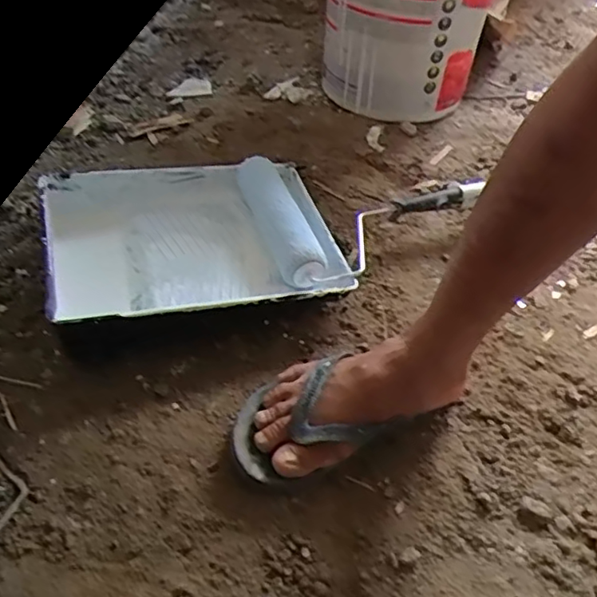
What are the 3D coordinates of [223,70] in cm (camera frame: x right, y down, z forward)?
(-14.4, -44.1, 116.7)

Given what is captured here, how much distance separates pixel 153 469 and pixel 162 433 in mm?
39

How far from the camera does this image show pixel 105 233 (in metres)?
0.778

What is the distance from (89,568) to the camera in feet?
1.774

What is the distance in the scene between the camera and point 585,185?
16.66 inches

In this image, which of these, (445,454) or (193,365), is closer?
(445,454)

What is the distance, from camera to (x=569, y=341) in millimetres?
749

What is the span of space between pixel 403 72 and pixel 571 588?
0.796 metres

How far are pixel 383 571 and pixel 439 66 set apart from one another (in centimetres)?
79.5

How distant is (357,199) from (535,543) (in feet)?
1.728

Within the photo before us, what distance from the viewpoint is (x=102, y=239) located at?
78.1 centimetres

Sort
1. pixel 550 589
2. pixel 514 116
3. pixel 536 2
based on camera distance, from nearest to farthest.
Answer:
pixel 550 589 < pixel 514 116 < pixel 536 2

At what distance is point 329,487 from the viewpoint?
1.983 ft

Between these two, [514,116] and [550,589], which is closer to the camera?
[550,589]

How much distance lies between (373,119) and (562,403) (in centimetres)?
59.6

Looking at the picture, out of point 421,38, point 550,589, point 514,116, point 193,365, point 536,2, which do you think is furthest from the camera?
point 536,2

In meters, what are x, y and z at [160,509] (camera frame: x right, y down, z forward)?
(-0.132, 0.201, 0.574)

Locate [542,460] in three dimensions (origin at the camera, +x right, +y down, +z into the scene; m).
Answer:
(0.254, 0.169, 0.627)

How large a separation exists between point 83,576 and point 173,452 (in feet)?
0.441

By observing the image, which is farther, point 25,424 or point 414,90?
point 414,90

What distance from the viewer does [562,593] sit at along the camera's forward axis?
53.8 centimetres

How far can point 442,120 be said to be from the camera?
3.570 ft

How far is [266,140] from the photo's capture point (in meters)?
0.987
